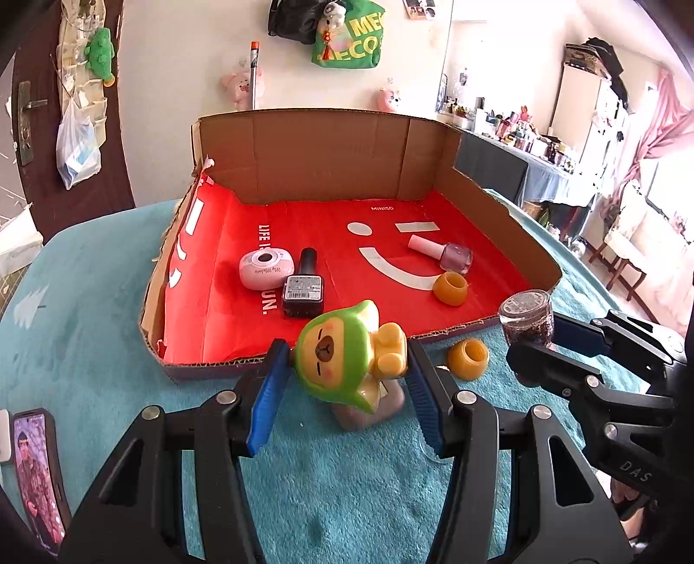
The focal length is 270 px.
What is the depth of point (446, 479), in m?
0.133
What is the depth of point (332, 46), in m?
0.843
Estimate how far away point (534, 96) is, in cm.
137.3
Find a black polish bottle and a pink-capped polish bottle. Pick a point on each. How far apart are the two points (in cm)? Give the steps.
Black polish bottle: at (302, 292), depth ≈ 21.7 cm
Pink-capped polish bottle: at (456, 259), depth ≈ 28.3 cm
Offset across the image ≈ 16.3 cm
Depth offset = 28.3 − 21.7 = 6.6 cm
Distance = √(offset across the image² + depth offset²) = √(16.3² + 6.6²) = 17.6 cm
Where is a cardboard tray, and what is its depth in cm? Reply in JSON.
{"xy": [266, 153], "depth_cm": 31.4}
